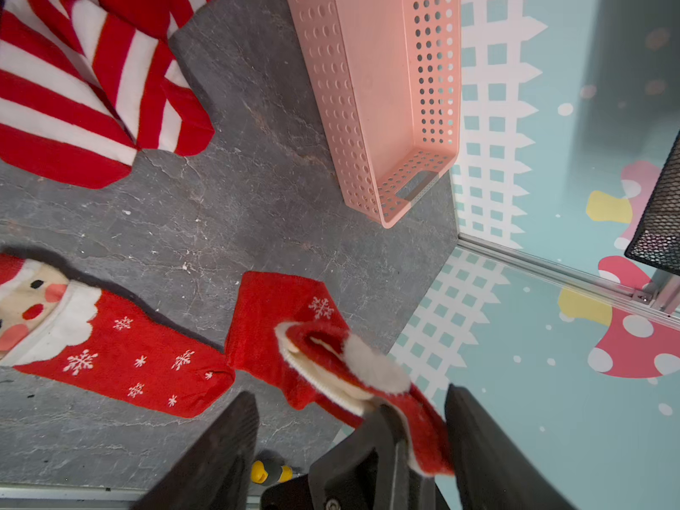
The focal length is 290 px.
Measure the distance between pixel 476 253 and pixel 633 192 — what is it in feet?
1.263

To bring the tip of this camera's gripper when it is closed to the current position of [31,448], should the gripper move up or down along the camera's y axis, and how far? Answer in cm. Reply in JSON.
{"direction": "down", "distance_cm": 11.1}

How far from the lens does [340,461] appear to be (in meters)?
0.133

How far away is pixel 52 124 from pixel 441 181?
60.9 centimetres

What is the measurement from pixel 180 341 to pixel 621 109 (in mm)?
662

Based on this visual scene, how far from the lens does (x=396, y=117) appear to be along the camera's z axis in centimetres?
45.2

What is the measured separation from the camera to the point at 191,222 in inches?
11.54

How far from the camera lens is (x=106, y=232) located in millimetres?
249

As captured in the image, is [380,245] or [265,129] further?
[380,245]

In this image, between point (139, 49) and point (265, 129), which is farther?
point (265, 129)

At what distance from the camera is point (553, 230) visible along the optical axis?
0.637m

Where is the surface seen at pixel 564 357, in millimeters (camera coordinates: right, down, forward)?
(489, 208, 608)

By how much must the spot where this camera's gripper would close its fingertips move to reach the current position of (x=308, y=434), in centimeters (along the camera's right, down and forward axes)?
(-6.3, 28.1, 47.5)

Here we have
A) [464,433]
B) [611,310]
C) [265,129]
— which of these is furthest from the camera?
[611,310]

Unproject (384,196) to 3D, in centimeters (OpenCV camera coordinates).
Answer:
(7.0, -8.4, 43.2)

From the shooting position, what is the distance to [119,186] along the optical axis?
0.245 meters

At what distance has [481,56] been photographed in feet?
1.543

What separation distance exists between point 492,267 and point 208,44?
795mm

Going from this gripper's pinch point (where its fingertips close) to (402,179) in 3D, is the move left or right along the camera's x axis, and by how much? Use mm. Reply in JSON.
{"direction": "right", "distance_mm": 98}

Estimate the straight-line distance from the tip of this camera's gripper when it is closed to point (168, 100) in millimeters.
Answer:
259

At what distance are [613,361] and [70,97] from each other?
34.97 inches

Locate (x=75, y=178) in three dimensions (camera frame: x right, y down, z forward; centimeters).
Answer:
(-19.7, -5.3, 21.8)

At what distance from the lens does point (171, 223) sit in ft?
0.921

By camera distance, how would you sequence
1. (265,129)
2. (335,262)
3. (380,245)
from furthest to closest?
(380,245) → (335,262) → (265,129)

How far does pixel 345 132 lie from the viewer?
33.0 centimetres

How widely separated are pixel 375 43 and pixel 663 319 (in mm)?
764

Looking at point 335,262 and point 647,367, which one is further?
point 647,367
